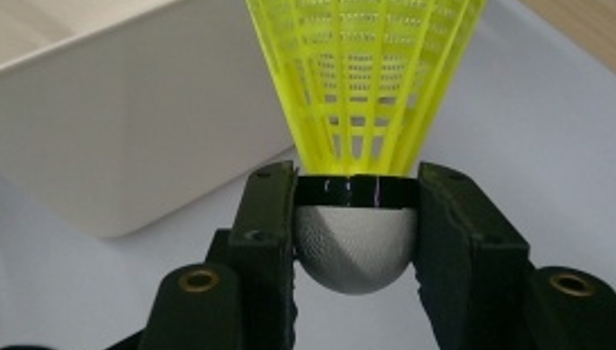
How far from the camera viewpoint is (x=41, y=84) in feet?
0.520

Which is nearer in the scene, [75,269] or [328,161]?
[328,161]

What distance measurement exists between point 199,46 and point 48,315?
0.568ft

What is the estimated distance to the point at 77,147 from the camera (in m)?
0.194

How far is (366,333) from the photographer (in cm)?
25.0

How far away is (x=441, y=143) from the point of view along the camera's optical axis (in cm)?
30.5

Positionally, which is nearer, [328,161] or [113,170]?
[328,161]

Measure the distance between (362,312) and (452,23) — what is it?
0.201 metres

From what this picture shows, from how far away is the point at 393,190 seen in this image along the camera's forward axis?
0.282 ft

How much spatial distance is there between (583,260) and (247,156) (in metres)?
0.191

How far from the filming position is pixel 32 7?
314 millimetres

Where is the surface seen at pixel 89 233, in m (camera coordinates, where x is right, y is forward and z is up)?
(-0.118, 0.264, -0.032)

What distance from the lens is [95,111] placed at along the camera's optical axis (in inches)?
7.17

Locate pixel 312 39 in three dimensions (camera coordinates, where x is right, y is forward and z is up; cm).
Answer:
(0.1, 7.8, 2.2)

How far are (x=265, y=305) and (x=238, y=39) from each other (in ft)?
0.472

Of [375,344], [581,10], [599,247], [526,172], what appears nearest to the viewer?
[375,344]

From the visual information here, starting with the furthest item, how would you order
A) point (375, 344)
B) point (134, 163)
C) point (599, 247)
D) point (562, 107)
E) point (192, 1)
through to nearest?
point (562, 107) > point (599, 247) > point (375, 344) > point (134, 163) > point (192, 1)

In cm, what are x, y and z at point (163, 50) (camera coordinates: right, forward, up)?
(-5.2, 17.5, 4.5)

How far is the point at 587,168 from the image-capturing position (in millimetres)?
293

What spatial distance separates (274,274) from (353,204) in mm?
22

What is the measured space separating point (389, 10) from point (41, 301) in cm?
26.1

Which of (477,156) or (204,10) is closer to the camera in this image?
(204,10)

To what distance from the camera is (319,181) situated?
3.33 inches
